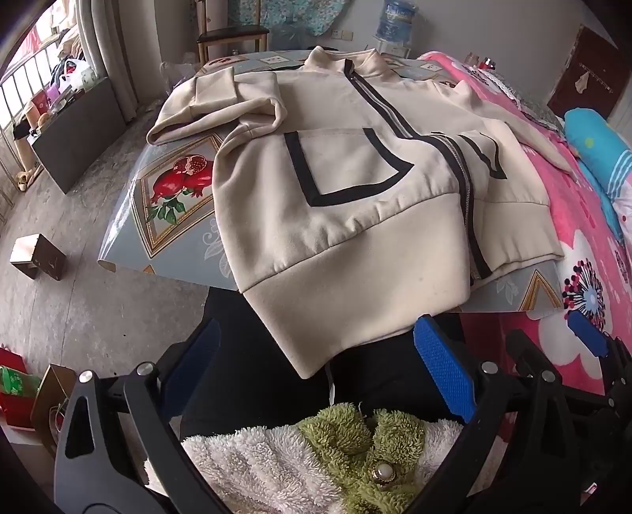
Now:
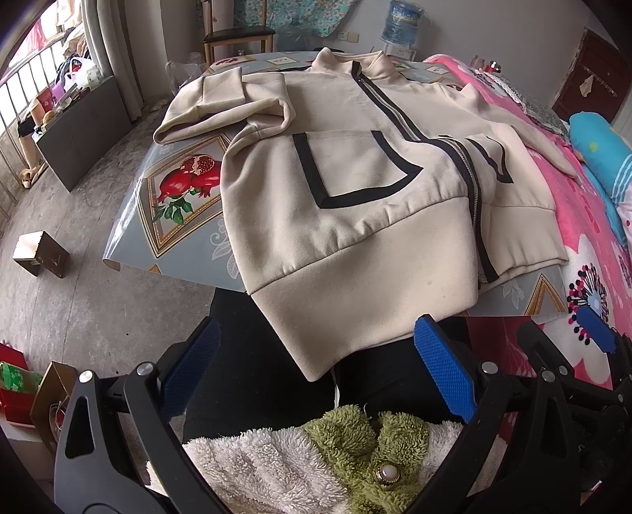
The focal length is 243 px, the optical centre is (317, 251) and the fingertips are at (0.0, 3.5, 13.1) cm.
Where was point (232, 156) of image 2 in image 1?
[224, 155]
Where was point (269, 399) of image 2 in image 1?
[264, 397]
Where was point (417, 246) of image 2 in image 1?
[408, 242]
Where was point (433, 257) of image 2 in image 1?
[424, 254]
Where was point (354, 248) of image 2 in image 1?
[344, 246]
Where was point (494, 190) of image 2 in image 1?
[487, 186]
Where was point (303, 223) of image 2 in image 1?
[294, 221]
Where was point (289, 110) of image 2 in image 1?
[281, 109]
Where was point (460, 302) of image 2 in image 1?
[452, 299]
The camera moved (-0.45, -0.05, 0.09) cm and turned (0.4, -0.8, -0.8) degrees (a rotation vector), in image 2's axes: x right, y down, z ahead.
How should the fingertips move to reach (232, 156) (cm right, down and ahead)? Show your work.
In image 1: (224, 155)
Lens distortion: too large to triangulate
Depth: about 23.6 cm
Right of the camera: about -9.2 cm
Down from the camera: about -10.3 cm
Offset = (right, down, depth) - fingertips = (-9.2, -10.3, 23.6) - (0.0, 3.5, 13.1) = (-9.2, -13.8, 10.5) cm
Between the fingers? no
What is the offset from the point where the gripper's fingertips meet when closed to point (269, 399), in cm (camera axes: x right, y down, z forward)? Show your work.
In image 1: (264, 397)
Lens distortion: too large to triangulate
Depth: about 18.9 cm
Right of the camera: about -4.4 cm
Down from the camera: about 13.5 cm
Offset = (right, down, depth) - fingertips = (-4.4, 13.5, 18.9) - (0.0, 3.5, 13.1) = (-4.4, 10.0, 5.8) cm
Between the fingers? no
